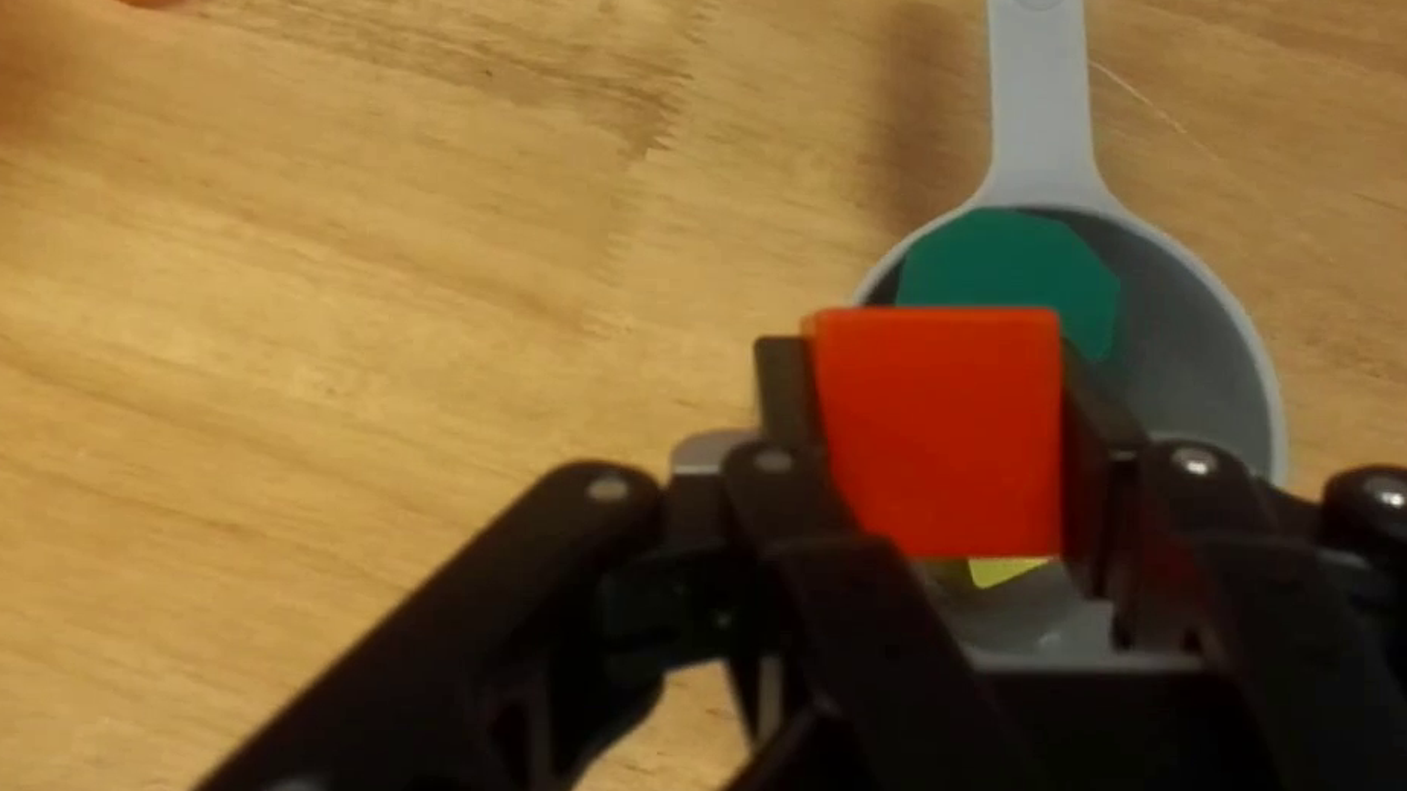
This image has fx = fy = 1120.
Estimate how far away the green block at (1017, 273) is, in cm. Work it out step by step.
Actual size ~ 3.6 cm
Edges: (916, 244), (1118, 303)
Apparent size = sqrt((1118 - 916)**2 + (303 - 244)**2) = 210 px
Depth = focal length * actual size / apparent size = 1120 * 3.6 / 210 = 19.2 cm
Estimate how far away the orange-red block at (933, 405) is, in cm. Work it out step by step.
Actual size ~ 3.4 cm
Edges: (933, 308), (933, 557)
Apparent size = 557 - 308 = 249 px
Depth = focal length * actual size / apparent size = 1120 * 3.4 / 249 = 15.3 cm
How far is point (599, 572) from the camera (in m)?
0.111
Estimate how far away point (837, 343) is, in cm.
15.2
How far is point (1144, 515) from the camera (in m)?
0.127
